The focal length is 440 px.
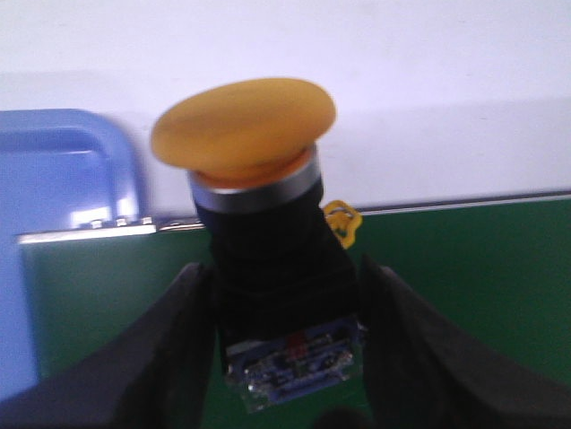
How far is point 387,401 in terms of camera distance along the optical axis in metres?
0.101

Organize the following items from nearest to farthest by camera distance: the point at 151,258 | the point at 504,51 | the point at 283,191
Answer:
the point at 283,191 < the point at 151,258 < the point at 504,51

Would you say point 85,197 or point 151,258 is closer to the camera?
point 151,258

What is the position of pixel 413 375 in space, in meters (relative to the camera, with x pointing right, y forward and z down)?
(0.024, 0.086, 0.031)

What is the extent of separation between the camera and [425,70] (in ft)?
1.102

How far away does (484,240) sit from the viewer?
276 mm

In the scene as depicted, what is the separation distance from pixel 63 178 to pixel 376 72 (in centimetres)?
24.1

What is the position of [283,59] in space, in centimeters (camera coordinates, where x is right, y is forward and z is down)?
(-0.1, 32.6, -11.6)

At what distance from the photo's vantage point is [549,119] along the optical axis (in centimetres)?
34.5

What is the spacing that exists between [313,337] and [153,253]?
0.544 feet

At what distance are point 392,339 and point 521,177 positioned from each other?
0.968ft

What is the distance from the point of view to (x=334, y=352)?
0.118m

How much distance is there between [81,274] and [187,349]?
0.184 m

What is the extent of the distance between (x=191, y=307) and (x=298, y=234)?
2.9cm

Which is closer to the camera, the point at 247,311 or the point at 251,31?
the point at 247,311

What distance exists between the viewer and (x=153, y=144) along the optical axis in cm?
11.0

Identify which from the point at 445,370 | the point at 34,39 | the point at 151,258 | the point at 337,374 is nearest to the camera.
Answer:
the point at 445,370

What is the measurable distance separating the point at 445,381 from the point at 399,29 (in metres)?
0.314

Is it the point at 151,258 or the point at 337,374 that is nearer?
the point at 337,374

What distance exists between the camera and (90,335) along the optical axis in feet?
0.844

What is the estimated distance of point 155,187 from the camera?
31.1cm

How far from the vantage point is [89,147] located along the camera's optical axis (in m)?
0.306

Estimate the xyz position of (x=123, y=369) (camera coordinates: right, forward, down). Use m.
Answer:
(-0.026, 0.072, 0.025)
